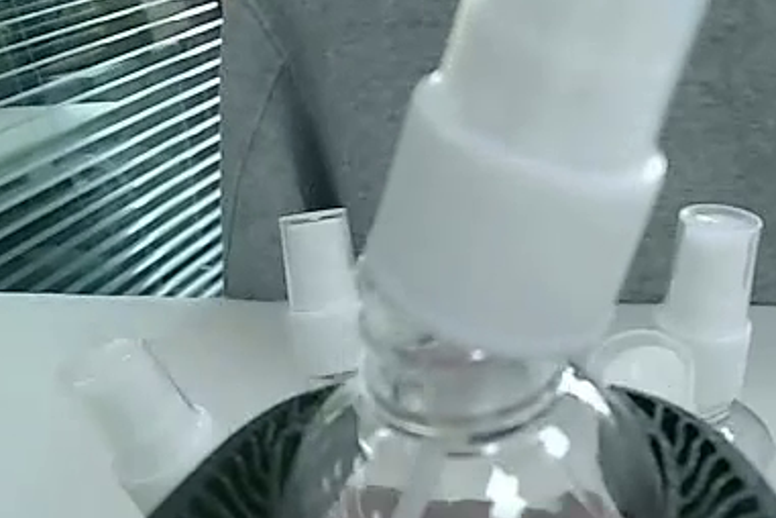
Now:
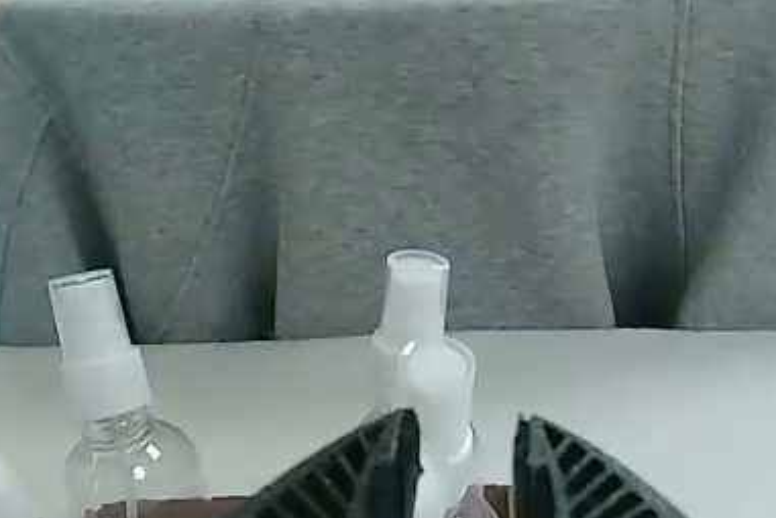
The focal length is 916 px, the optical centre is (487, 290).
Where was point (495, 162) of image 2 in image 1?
[762, 106]
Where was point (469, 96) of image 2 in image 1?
[737, 28]
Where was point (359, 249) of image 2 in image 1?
hidden
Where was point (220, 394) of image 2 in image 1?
hidden
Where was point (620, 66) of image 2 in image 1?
out of view
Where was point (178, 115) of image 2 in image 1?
[410, 55]
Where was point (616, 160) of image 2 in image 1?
out of view
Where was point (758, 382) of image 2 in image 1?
out of view
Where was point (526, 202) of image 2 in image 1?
out of view
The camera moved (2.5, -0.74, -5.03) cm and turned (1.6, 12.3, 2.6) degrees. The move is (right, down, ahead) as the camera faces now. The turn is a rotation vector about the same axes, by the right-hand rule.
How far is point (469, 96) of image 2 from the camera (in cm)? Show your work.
Match in image 1: (737, 28)
Lens distortion: small
Without the rotation = (737, 28) rotated by (-1.6, -12.3, -2.6) degrees = (522, 57)
Shift in x = 522 - 469 = 53 px
Pixels from centre = 522 - 487 = 35 px
Depth = (focal length * move right - pixels from centre * move ahead) / shift = (916 * 2.5 - 35 * (-5.03)) / 53 = (2290 - (-176.05)) / 53 = 2466.05 / 53 = 46.5 cm
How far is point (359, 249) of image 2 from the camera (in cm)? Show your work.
Match in image 1: hidden, so can't triangulate
Depth by eye: about 52.3 cm
